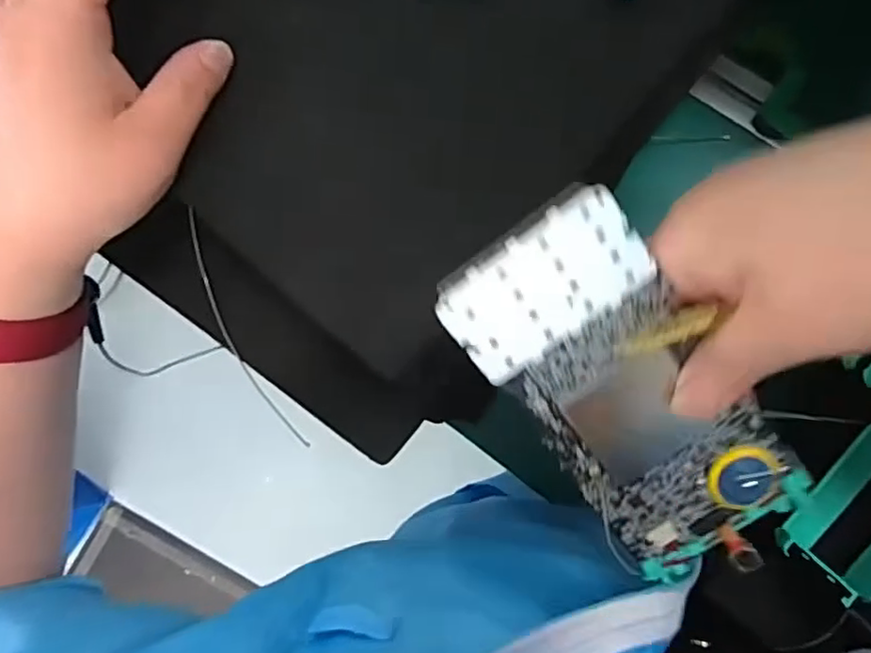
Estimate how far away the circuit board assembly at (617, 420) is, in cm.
20.7
